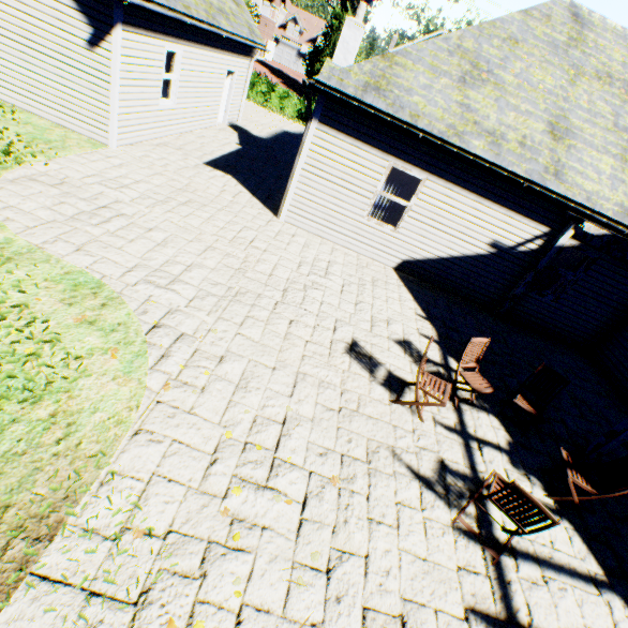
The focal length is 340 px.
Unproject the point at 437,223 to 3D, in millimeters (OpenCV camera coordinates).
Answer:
(3271, -2406, 8936)

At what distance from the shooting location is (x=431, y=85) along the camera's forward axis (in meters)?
7.95

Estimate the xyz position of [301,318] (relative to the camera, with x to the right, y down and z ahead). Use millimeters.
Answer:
(-227, 78, 6404)

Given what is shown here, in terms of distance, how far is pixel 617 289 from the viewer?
360 inches

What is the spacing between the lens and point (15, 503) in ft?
9.76

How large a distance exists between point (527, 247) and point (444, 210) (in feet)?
8.04

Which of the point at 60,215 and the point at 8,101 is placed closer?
the point at 60,215

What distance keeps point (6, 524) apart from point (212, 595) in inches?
69.3

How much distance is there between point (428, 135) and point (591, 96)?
206 inches

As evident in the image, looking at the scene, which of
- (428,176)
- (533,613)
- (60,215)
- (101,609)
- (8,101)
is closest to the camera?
(101,609)

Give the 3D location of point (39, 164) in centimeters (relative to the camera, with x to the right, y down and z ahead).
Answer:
(-577, -315, 721)

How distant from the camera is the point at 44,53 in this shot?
818cm

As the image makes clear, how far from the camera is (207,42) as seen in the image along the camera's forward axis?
1145 centimetres

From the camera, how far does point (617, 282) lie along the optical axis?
9.04 metres

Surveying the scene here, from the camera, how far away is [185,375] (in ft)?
14.9

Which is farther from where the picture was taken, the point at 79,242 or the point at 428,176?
the point at 428,176

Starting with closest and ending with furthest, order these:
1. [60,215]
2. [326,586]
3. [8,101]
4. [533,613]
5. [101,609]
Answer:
[101,609] → [326,586] → [533,613] → [60,215] → [8,101]

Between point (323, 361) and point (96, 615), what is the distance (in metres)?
3.83

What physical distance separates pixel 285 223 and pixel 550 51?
859cm

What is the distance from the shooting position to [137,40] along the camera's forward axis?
27.5 ft

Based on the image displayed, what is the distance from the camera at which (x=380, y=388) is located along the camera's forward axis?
572cm

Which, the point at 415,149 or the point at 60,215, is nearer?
the point at 60,215

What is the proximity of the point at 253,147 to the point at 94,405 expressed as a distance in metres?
13.4
